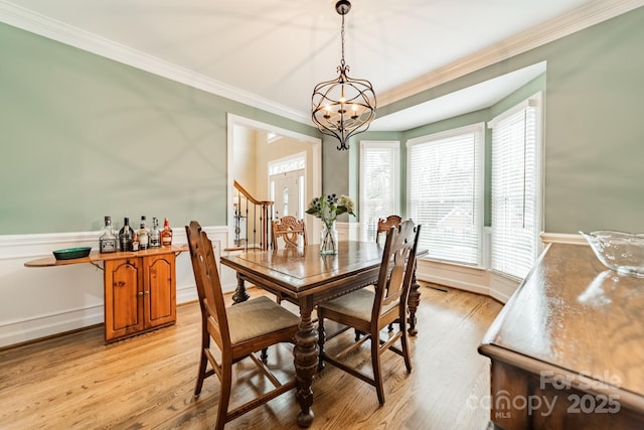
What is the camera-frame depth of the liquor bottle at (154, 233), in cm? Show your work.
Edge pixels: (154, 217), (154, 247)
Physical size across the line of sight: about 32.0 cm
Size in pixels = 247 - 217 = 30 px
Focal length: about 240 px
Distance from the camera = focal length * physical size / size in pixels = 240 * 32.0 / 30 = 256.0 cm
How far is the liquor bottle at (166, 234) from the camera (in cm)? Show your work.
Edge pixels: (167, 218), (165, 246)
Physical size across the line of sight: about 31.1 cm
Size in pixels = sqrt((167 - 165)^2 + (246 - 218)^2) = 28 px
Distance from the camera = focal length * physical size / size in pixels = 240 * 31.1 / 28 = 266.6 cm
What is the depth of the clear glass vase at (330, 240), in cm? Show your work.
Edge pixels: (333, 222), (332, 254)
Physical size across the line of sight: about 28.0 cm
Size in pixels = sqrt((333 - 332)^2 + (254 - 222)^2) = 32 px
Distance from the camera = focal length * physical size / size in pixels = 240 * 28.0 / 32 = 210.0 cm
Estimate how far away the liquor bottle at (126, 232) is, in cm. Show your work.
Edge pixels: (127, 217), (124, 251)
Physical size across the line of sight: about 33.4 cm
Size in pixels = sqrt((127 - 124)^2 + (251 - 217)^2) = 34 px
Distance from the camera = focal length * physical size / size in pixels = 240 * 33.4 / 34 = 235.8 cm
